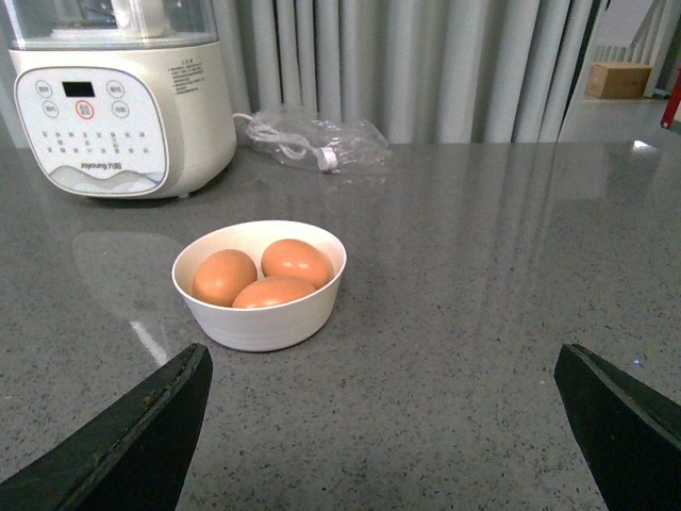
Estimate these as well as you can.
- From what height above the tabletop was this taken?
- 19.2cm.
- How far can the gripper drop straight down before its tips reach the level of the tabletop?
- 12.1cm.
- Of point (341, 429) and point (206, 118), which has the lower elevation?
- Point (341, 429).
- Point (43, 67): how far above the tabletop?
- 15.1cm.
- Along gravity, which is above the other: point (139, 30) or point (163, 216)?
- Point (139, 30).
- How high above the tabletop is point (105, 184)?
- 3.6cm.
